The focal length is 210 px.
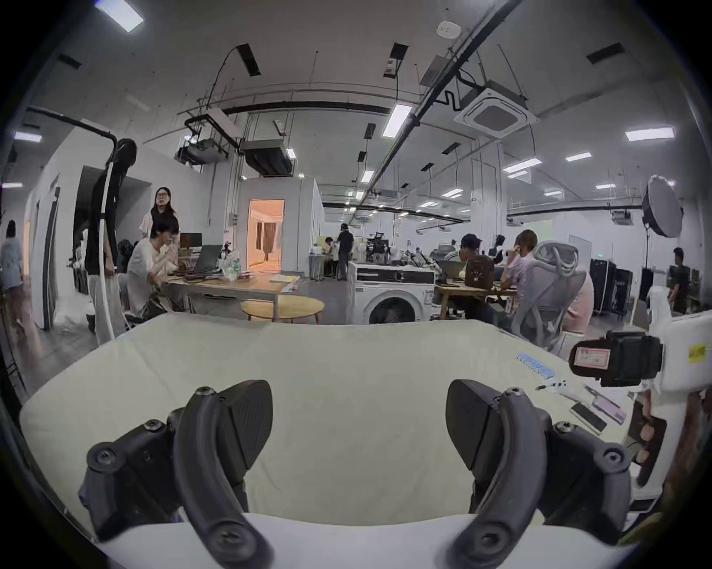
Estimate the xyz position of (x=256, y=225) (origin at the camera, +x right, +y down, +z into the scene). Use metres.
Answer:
(-3.046, -1.832, 5.804)

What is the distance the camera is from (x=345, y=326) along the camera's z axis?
3.550 ft

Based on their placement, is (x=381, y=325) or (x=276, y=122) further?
(x=276, y=122)

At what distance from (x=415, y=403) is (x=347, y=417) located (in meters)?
0.19

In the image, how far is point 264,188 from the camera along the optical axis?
5.51 meters

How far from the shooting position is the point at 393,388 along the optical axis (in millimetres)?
560

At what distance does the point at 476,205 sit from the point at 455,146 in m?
2.43

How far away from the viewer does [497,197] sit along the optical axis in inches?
217.81

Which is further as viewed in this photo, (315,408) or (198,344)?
(198,344)

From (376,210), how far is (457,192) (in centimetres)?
316.3

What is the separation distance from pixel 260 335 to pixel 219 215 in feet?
18.37

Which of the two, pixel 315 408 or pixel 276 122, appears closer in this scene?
pixel 315 408

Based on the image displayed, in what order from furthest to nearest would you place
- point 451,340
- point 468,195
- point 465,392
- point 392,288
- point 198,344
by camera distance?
point 468,195 > point 392,288 > point 451,340 > point 198,344 > point 465,392

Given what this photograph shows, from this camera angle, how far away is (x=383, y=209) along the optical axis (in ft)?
25.74

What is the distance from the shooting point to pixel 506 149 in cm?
501.5

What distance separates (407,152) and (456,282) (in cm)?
742.9

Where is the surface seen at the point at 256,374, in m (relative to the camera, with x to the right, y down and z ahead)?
(-0.305, 0.273, 0.561)

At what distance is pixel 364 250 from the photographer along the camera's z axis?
2640 millimetres

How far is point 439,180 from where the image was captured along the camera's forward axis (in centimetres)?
736.8

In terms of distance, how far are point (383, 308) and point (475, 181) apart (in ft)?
22.19

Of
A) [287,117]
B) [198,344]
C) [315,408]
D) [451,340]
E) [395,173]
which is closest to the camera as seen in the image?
[315,408]

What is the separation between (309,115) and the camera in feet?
16.28

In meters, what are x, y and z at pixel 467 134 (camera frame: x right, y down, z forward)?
(3.662, -4.984, 5.166)
